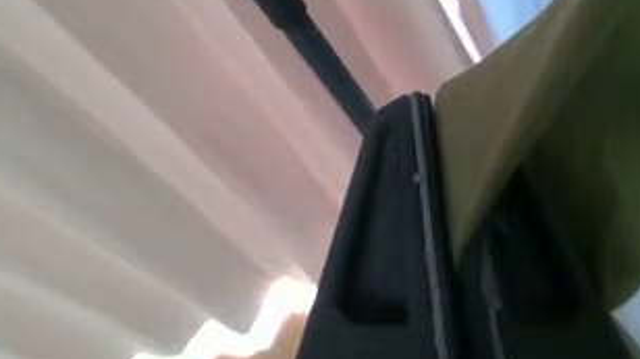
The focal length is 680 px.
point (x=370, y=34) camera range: 843 millimetres.
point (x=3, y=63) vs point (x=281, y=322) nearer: Point (x=3, y=63).
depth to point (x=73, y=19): 765 millimetres.
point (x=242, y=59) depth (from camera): 861 millimetres.
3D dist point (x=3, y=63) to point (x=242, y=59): 275 millimetres.
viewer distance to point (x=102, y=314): 1194 millimetres.
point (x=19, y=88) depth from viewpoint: 832 millimetres.
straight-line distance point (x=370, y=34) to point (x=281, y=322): 680 millimetres.
